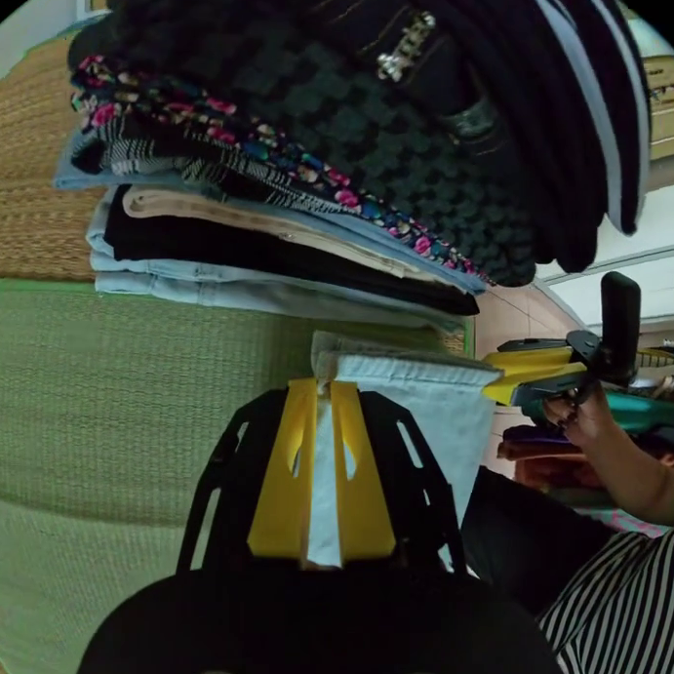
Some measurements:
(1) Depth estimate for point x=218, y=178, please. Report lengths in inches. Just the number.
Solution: 5.8
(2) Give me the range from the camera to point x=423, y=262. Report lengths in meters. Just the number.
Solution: 0.283
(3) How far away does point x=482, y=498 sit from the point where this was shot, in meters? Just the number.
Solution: 0.379
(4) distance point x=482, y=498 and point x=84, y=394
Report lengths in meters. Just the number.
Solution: 0.582
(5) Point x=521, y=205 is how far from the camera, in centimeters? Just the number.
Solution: 19.6
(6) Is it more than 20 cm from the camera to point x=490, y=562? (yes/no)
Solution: yes
